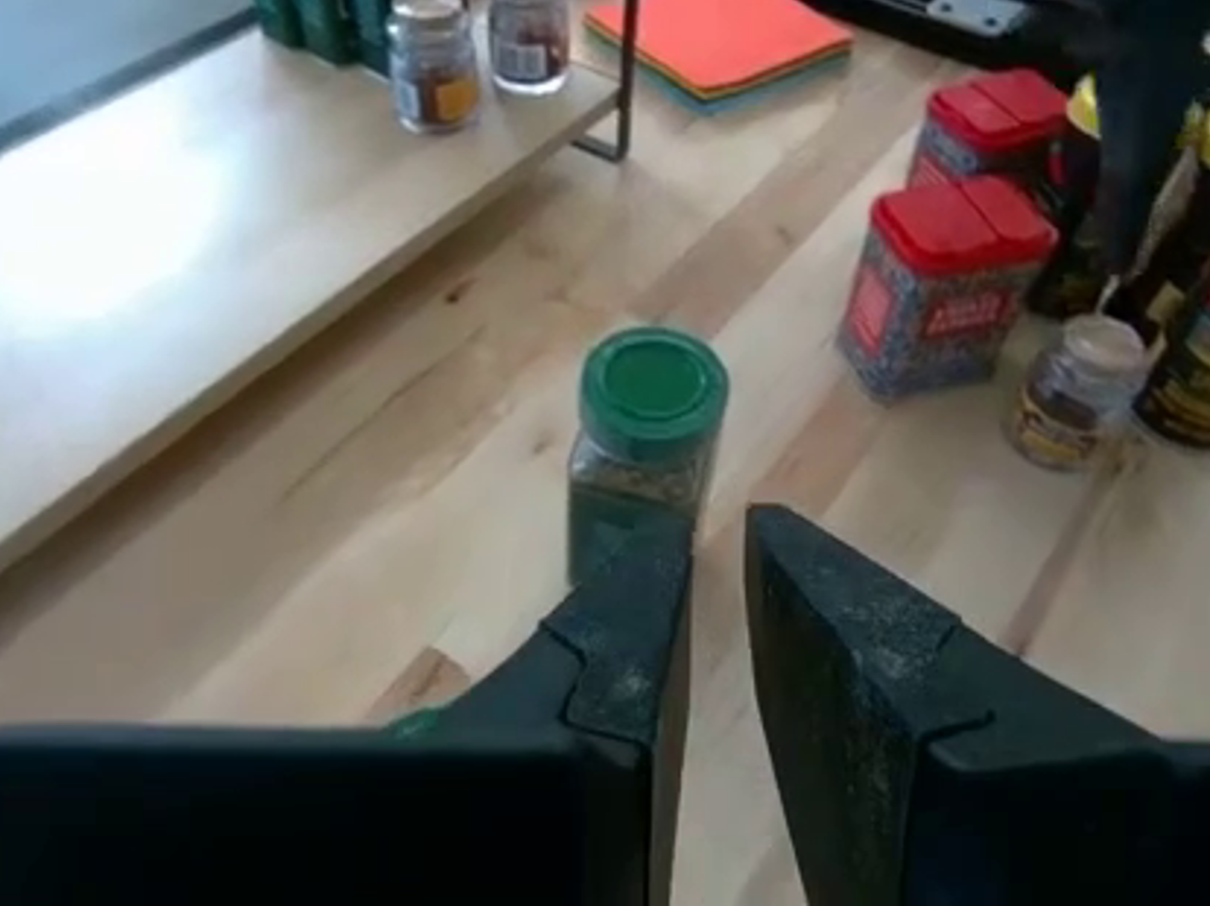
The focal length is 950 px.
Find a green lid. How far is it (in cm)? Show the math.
Location: (653, 384)
Opposite edges: (583, 394), (726, 394)
Size in the image = 726 − 583 = 143 px
True size ≈ 4.1 cm
Distance = focal length × true size ÷ size in the image = 950 × 4.1 ÷ 143 = 27.2 cm
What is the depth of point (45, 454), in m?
0.330
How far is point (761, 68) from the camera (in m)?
0.575
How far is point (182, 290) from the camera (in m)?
0.387
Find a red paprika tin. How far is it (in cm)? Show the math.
Location: (957, 246)
Opposite edges: (879, 398), (987, 177)
Size in the image = √((987 − 879)² + (398 − 177)²) = 246 px
True size ≈ 10.2 cm
Distance = focal length × true size ÷ size in the image = 950 × 10.2 ÷ 246 = 39.4 cm
